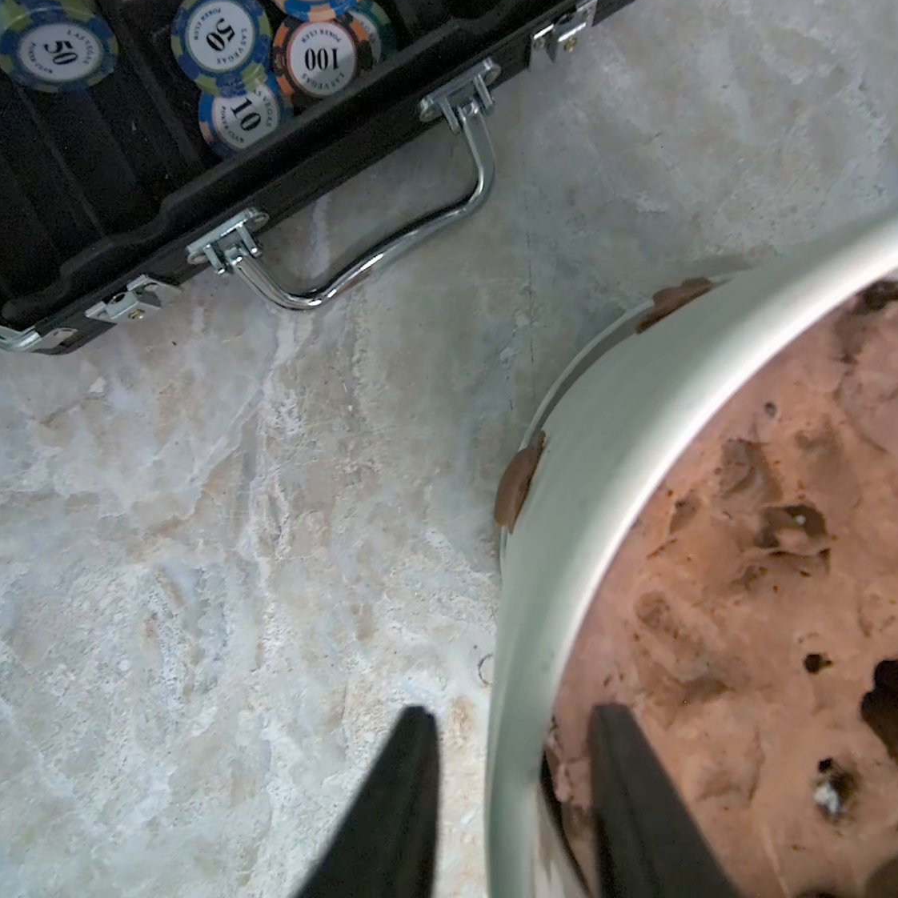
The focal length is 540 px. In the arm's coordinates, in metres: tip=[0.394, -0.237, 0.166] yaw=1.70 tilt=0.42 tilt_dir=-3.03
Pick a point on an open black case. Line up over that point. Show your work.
Open black case: at (5, 186)
Where the gripper would land: (516, 728)
Error right in the image ≈ -0.205 m
Error up in the image ≈ 0.133 m
Image right, in the arm's axes = (cos(yaw), sin(yaw)) = (cos(1.70), sin(1.70)) = (-0.129, 0.992)
Image up, in the arm's axes = (-sin(yaw), cos(yaw)) = (-0.992, -0.129)
Move = error right × image right + error up × image up = -0.205 × (-0.129, 0.992) + 0.133 × (-0.992, -0.129) = (-0.105, -0.221) m
Goal = tip + move = (0.394, -0.237) + (-0.105, -0.221) = (0.289, -0.458) m
Distance to move = √((-0.105)² + (-0.221)²) = 0.245 m
Already lined up (within 0.02 m)? 0.245 ≥ 0.02, so no
